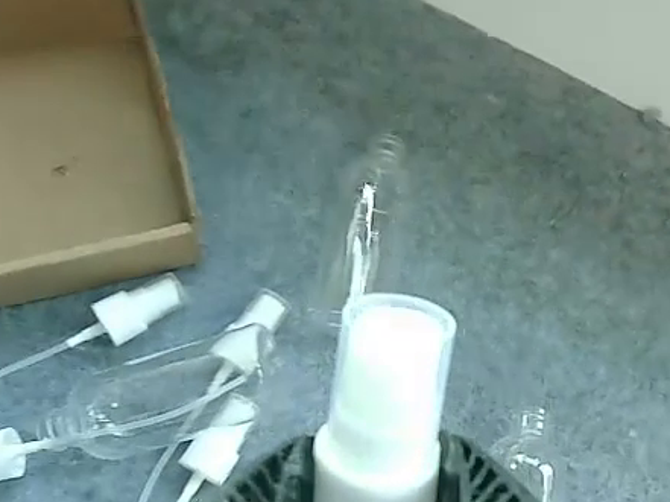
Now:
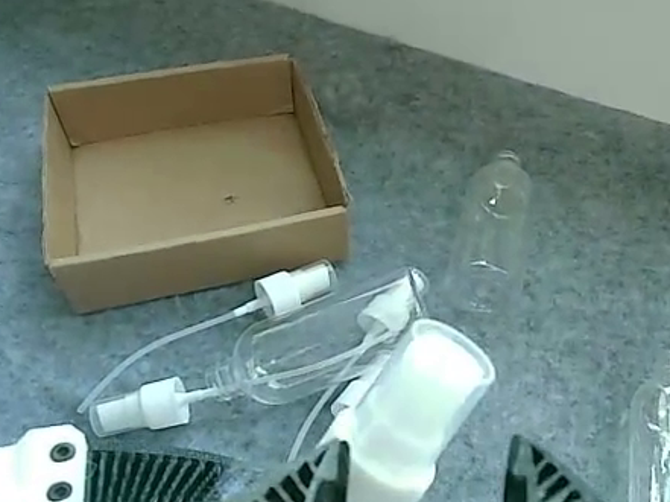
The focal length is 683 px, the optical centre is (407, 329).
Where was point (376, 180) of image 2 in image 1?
[239, 148]
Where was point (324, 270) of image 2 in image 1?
[171, 286]
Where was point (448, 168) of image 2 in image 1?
[328, 127]
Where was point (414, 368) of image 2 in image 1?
moved
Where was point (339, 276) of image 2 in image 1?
[189, 289]
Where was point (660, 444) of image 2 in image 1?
hidden
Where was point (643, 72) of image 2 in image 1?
[560, 24]
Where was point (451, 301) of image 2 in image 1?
[316, 322]
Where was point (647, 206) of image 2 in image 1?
[540, 198]
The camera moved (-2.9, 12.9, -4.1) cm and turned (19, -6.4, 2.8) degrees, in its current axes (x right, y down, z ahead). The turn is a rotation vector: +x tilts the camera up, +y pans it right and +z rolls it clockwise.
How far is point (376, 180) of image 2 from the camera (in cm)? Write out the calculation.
In image 1: (239, 148)
Lens distortion: small
With the camera's turn undone = (239, 148) rotated by (-19, 6.4, -2.8) degrees = (320, 386)
Parallax in y = 386 - 180 = 206 px
Pixels from centre = 386 - 329 = 57 px
Depth = (focal length * move down - pixels from centre * move ahead) / parallax = (683 * 12.9 - 57 * (-4.1)) / 206 = (8810.7 - (-233.7)) / 206 = 9044.4 / 206 = 43.9 cm
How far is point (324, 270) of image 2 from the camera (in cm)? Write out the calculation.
In image 1: (171, 286)
Lens distortion: small
With the camera's turn undone = (171, 286) rotated by (-19, 6.4, -2.8) degrees = (251, 525)
Parallax in y = 525 - 270 = 255 px
Pixels from centre = 525 - 329 = 196 px
Depth = (focal length * move down - pixels from centre * move ahead) / parallax = (683 * 12.9 - 196 * (-4.1)) / 255 = (8810.7 - (-803.6)) / 255 = 9614.3 / 255 = 37.7 cm
